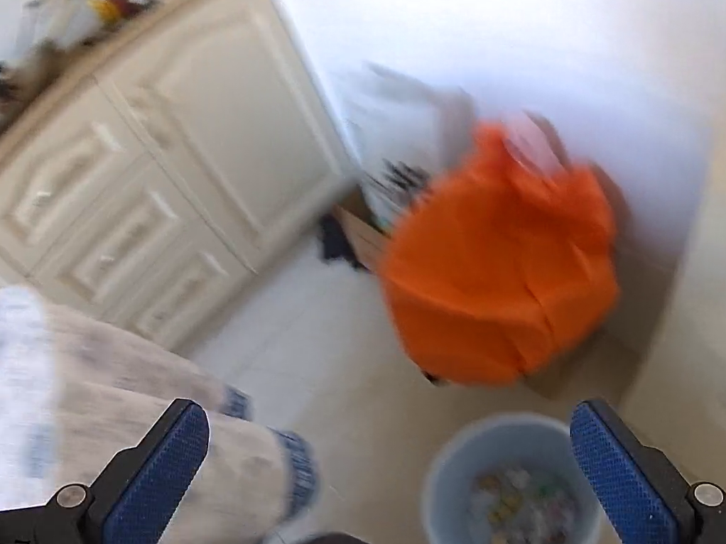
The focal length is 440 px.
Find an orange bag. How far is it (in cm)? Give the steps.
Position in the image: (496, 272)
Edges: (422, 198), (584, 335)
Size in the image = sqrt((584 - 422)^2 + (335 - 198)^2) = 212 px
True size: about 28.6 cm
Distance = focal length * true size / size in the image = 440 * 28.6 / 212 = 59.4 cm
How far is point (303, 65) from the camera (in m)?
0.927
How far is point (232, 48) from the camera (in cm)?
79.4
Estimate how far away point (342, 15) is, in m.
0.691
